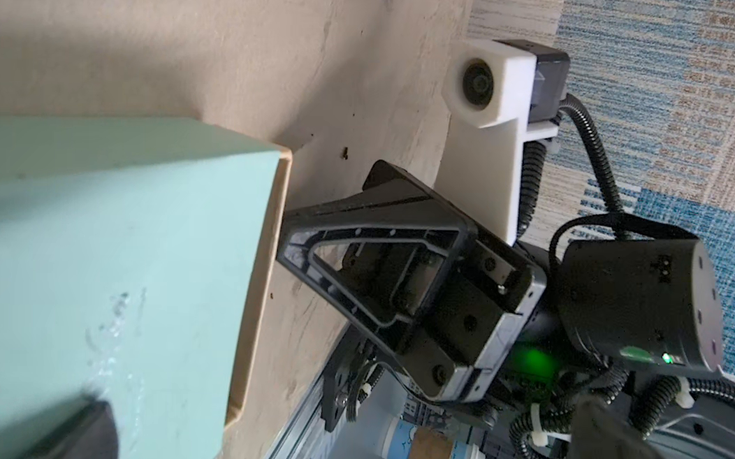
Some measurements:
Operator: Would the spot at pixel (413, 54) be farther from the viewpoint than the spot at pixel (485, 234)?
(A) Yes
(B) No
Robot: A
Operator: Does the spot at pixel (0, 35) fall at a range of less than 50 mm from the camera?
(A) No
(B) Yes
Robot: A
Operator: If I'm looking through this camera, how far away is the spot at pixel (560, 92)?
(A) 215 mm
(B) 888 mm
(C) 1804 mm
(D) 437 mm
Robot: A
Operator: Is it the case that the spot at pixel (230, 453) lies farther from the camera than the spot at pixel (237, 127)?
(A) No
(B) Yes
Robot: B
